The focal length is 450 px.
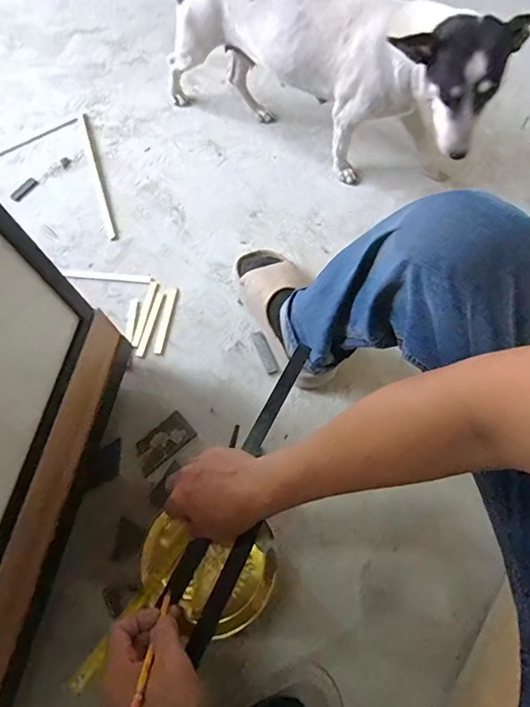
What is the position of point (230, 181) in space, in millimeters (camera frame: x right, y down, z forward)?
(-77, -381, 1005)

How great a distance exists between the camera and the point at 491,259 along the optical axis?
0.353 meters

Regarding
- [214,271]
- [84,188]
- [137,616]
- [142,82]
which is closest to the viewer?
[137,616]

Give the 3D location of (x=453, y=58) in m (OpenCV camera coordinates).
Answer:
(0.247, -0.388, 0.597)

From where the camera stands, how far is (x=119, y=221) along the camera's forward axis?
0.969 meters

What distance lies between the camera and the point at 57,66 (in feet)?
3.780

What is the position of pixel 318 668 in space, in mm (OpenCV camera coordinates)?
(77, 451, 650)

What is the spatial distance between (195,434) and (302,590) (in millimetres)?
304

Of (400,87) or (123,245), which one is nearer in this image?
(400,87)

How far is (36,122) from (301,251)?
29.15 inches

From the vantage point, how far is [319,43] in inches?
29.24

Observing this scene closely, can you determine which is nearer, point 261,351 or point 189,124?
point 261,351

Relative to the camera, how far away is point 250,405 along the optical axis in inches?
31.93

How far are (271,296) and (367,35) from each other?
0.429m

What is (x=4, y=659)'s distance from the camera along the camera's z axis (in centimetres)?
63.1

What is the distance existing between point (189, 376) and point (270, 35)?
616 mm

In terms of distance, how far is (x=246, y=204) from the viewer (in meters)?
0.980

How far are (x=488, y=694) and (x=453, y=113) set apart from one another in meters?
0.797

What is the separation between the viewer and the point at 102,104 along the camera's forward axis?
1090 millimetres

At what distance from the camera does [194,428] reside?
80.5 cm

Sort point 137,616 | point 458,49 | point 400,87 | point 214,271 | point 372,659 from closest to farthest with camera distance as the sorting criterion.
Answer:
point 137,616
point 458,49
point 372,659
point 400,87
point 214,271

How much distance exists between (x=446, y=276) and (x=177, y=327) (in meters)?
0.611

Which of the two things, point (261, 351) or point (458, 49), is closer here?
point (458, 49)
